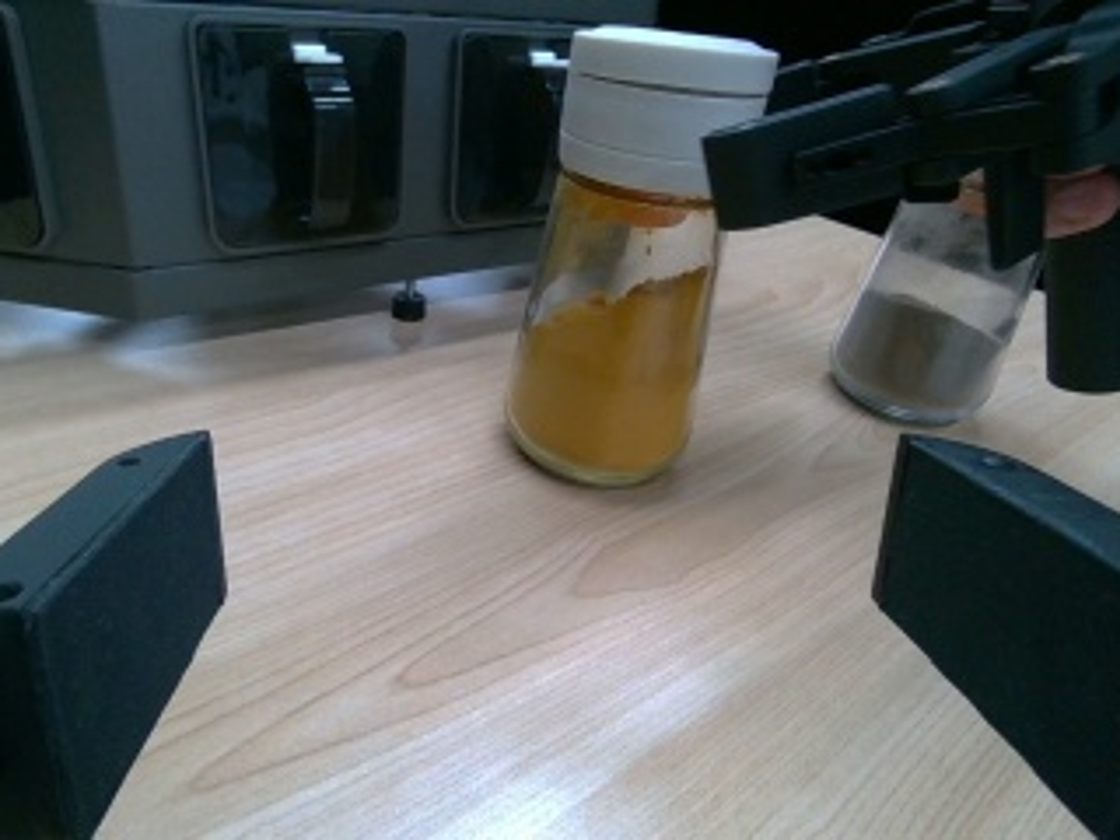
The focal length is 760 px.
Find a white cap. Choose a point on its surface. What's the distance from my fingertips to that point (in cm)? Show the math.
Where the fingertips would meet: pixel (544, 471), depth: about 11.4 cm
White cap: pixel (663, 85), depth: about 21.0 cm
Forward = object depth - fingertip depth = 21.0 - 11.4 = 9.6 cm
Right of the fingertips: about 4.1 cm
Down from the fingertips: about -10.1 cm
Distance = sqrt(forward^2 + right^2 + down^2) = sqrt(9.6^2 + 4.1^2 + (-10.1)^2) = 14.5 cm
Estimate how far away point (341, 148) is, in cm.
30.5
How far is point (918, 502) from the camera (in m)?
0.092
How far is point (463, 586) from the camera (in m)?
0.231
